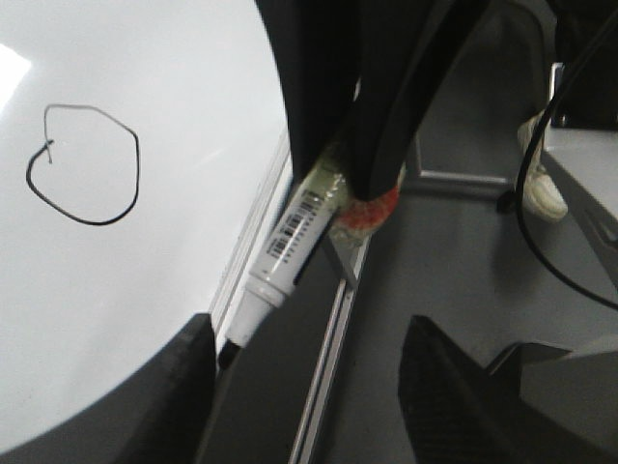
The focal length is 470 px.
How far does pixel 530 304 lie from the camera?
1110 mm

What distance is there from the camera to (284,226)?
0.139 m

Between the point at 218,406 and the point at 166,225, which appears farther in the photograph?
the point at 218,406

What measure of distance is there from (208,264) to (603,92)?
37.3 centimetres

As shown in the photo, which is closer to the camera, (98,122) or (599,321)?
(98,122)

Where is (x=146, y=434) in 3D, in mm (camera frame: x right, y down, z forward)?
(-23, 32, 69)

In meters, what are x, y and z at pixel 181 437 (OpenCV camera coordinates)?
(-0.024, 0.042, 0.089)

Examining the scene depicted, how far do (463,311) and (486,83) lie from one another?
0.762 m

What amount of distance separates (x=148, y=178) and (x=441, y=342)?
0.258 meters

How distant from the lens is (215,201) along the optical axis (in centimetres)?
32.8

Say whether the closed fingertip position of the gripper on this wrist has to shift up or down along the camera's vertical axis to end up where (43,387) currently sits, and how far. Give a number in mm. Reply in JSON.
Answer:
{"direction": "down", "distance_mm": 59}

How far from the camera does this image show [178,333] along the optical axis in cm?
9.7

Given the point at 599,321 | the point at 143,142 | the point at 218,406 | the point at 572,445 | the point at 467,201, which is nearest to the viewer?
the point at 572,445

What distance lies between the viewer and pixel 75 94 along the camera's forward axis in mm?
314

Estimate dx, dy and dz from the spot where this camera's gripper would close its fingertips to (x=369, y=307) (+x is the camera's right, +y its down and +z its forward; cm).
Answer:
(15.1, 20.6, 108.1)

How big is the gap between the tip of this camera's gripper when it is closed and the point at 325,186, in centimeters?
4.8

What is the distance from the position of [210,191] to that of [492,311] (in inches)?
38.07

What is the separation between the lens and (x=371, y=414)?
1061mm

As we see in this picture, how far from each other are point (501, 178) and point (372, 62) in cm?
124.3

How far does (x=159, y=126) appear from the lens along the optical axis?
12.96 inches

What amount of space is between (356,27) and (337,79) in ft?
0.052

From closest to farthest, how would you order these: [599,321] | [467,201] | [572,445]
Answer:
1. [572,445]
2. [599,321]
3. [467,201]

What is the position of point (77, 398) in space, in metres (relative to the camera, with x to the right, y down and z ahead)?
(-0.125, 0.100, 0.259)

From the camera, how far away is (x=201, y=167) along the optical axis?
332mm

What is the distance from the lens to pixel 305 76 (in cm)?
13.3

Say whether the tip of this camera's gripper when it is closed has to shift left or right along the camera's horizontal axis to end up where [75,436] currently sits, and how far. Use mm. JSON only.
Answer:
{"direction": "left", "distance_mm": 31}

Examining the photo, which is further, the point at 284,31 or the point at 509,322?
the point at 509,322
